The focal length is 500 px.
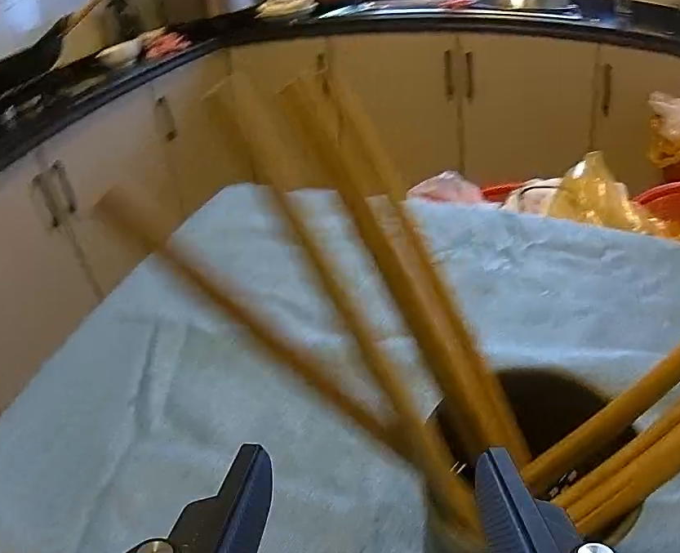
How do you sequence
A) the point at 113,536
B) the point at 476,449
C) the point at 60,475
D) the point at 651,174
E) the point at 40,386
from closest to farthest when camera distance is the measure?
the point at 476,449
the point at 113,536
the point at 60,475
the point at 40,386
the point at 651,174

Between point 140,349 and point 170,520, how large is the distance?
15.7cm

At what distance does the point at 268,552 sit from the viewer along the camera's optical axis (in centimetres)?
22.8

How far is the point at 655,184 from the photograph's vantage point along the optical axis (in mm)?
1184

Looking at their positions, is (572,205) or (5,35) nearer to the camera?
(572,205)

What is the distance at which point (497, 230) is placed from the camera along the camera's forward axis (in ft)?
1.433

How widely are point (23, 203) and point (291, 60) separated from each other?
0.875 metres

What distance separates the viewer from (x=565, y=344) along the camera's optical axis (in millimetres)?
317

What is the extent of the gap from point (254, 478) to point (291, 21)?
1.557 metres

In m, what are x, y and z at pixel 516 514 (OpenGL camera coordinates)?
(0.033, -0.045, -0.083)

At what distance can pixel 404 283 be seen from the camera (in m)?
0.148

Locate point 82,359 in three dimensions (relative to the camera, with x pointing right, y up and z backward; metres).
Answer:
(-0.210, -0.063, -0.366)

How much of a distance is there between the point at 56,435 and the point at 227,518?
295 mm

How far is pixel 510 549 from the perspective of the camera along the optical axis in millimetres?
80

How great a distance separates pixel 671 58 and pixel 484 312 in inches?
44.48

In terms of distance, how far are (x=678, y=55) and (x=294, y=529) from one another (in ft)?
4.404

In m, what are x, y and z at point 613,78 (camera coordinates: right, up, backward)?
(0.691, 0.532, -1.085)

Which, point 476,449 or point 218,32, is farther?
point 218,32

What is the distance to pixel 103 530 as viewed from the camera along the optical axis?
0.798ft

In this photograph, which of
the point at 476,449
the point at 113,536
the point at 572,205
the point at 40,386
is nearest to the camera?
the point at 476,449

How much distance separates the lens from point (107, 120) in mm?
1100

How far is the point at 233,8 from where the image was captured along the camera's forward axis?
4.617 ft

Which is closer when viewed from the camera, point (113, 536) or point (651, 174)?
point (113, 536)
